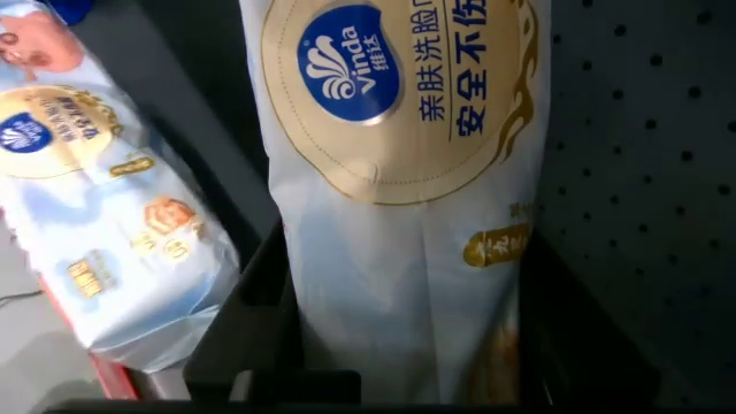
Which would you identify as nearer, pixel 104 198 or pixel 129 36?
pixel 104 198

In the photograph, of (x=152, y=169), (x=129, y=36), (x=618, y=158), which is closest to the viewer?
(x=152, y=169)

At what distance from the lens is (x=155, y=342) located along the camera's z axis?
0.528 feet

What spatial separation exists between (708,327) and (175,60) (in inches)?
19.08

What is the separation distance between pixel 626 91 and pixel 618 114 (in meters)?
0.015

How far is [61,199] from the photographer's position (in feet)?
0.573

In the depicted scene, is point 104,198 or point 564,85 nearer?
point 104,198

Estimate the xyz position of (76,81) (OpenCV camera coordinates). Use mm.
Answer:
(-167, -73, 223)

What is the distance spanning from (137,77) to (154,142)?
0.613 feet

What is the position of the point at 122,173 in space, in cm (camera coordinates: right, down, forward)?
(-12.1, -1.7, 19.2)

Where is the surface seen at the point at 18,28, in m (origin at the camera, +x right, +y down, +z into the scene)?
(-0.199, -0.104, 0.223)

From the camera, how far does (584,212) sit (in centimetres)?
27.9

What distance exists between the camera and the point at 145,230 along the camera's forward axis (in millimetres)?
177

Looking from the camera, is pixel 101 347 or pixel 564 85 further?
pixel 564 85

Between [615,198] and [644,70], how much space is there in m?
0.086

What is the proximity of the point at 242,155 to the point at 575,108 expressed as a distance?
0.265 metres

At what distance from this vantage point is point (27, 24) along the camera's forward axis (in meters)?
0.225

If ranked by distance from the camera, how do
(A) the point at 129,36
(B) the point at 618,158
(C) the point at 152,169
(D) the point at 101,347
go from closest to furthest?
(D) the point at 101,347, (C) the point at 152,169, (B) the point at 618,158, (A) the point at 129,36

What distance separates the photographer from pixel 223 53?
1.297ft

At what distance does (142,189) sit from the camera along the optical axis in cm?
18.9

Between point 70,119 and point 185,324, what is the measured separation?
0.129 meters

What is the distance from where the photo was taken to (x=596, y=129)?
0.252 metres

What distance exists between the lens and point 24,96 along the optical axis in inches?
7.90
